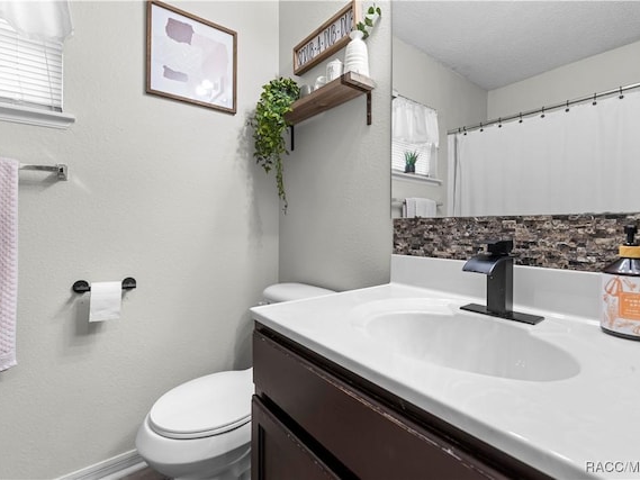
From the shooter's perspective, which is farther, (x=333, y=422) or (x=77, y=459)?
(x=77, y=459)

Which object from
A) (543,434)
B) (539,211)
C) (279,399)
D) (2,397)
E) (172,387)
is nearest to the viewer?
(543,434)

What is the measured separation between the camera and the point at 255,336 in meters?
0.78

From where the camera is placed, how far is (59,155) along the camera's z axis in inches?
44.0

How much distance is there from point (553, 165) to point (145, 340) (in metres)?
1.53

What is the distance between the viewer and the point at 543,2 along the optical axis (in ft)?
2.63

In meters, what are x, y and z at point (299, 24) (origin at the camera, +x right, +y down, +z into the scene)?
(-0.10, -1.05, 1.53)

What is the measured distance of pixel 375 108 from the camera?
1.20 m

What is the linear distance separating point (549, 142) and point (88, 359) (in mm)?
1660

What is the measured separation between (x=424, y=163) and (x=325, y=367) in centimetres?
76

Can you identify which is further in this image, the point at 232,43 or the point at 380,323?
the point at 232,43

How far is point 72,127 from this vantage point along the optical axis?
3.73 feet

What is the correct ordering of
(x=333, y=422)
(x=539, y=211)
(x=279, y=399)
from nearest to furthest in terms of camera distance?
(x=333, y=422), (x=279, y=399), (x=539, y=211)

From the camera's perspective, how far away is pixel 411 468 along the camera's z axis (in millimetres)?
418

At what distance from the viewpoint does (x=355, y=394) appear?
0.50 metres

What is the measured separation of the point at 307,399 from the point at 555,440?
390 millimetres

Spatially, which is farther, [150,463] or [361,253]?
[361,253]

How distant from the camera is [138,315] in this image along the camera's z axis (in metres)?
1.29

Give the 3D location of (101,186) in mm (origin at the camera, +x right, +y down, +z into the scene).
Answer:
(-858, -211, 1200)

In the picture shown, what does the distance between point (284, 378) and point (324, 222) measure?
0.84 metres

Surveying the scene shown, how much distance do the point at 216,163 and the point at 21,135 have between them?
2.26 ft

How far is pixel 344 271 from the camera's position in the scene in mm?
1329

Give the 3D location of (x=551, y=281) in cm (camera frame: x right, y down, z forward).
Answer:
(55, 10, 77)
